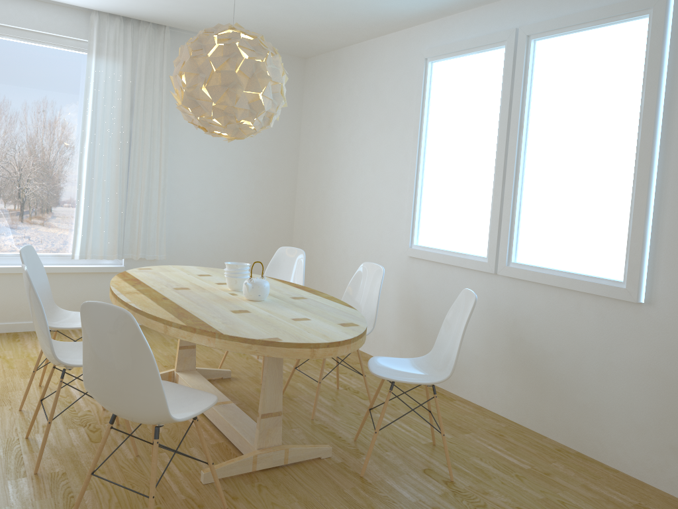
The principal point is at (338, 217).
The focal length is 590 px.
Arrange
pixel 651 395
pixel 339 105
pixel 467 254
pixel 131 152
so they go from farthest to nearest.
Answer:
1. pixel 339 105
2. pixel 131 152
3. pixel 467 254
4. pixel 651 395

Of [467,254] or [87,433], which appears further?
[467,254]

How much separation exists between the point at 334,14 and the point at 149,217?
2415mm

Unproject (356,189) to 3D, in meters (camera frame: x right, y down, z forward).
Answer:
(0.16, -0.25, 5.23)

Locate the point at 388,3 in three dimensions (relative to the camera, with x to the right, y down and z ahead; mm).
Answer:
(354, -1511, 4145)

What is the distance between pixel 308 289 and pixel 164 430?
1135 mm

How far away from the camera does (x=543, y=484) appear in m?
2.87

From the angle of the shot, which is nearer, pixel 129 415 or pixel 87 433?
pixel 129 415

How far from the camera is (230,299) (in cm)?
315

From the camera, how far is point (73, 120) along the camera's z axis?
502 centimetres

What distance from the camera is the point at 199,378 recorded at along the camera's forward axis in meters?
3.75

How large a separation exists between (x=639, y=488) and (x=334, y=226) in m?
3.27

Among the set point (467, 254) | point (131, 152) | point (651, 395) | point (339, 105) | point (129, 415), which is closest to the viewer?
point (129, 415)

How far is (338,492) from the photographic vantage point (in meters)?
2.64

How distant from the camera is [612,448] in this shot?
3122 mm

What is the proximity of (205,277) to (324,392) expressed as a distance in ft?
3.64

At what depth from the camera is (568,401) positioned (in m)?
3.35

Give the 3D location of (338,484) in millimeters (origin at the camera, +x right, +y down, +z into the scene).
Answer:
(-5, 1234, 2715)

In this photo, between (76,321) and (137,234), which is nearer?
(76,321)

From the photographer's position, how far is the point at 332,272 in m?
5.50

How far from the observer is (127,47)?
5073mm

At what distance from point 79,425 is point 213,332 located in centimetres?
128

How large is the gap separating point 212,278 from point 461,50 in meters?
2.33
